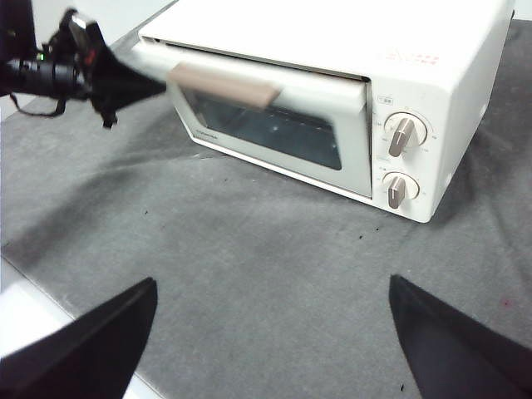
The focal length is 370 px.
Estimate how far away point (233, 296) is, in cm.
43.3
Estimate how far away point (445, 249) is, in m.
0.418
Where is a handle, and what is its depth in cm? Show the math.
Pixel: (253, 93)
Edges: (220, 97), (226, 72)
Span in the image = sqrt((226 - 220)^2 + (97 - 72)^2) = 26 px
True span: about 2.6 cm
Depth = focal length * true span / span in the image = 370 * 2.6 / 26 = 37.0 cm
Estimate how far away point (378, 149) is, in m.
0.366
